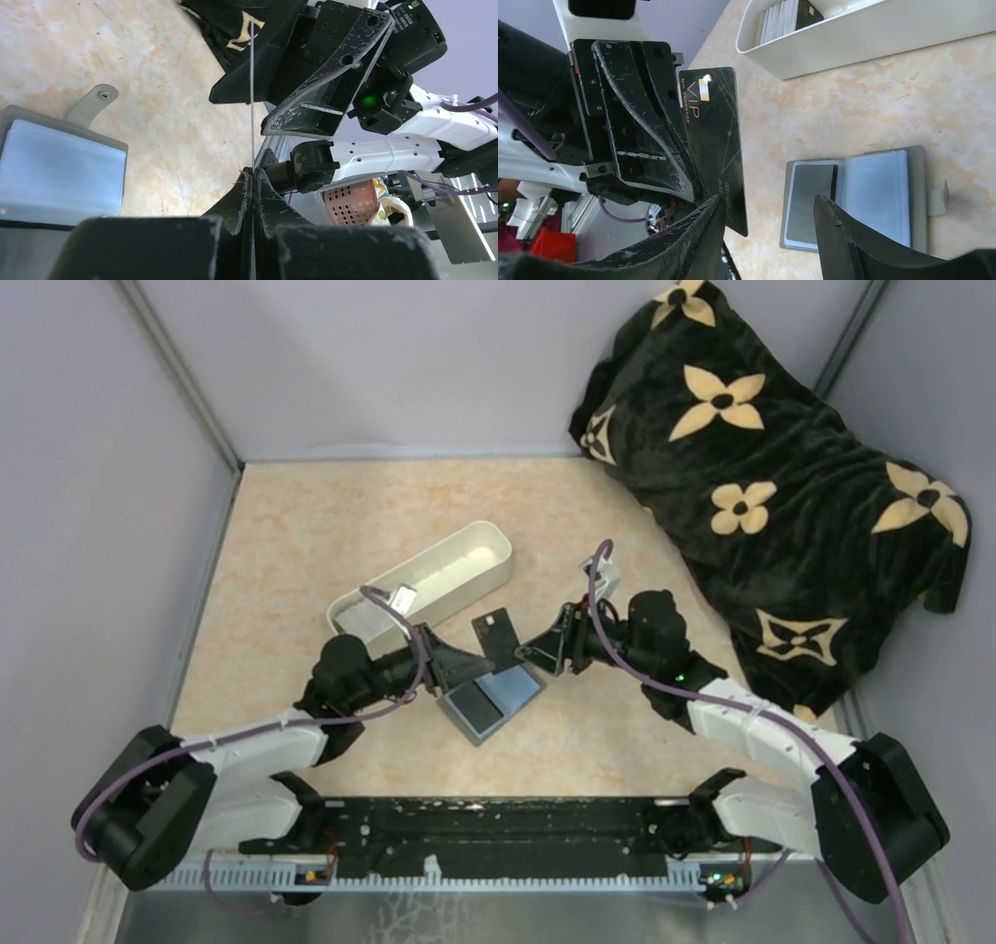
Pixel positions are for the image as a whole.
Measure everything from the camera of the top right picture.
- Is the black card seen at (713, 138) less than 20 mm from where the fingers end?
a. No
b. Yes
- a
